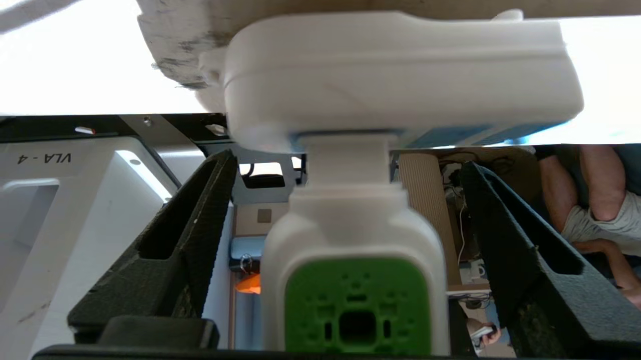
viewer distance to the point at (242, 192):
45.7 centimeters.
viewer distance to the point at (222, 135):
36.3 centimeters.
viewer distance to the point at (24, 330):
28.6 centimeters.
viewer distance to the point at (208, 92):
15.0 centimeters.
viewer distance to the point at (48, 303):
29.4 centimeters.
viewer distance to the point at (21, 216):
35.4 centimeters.
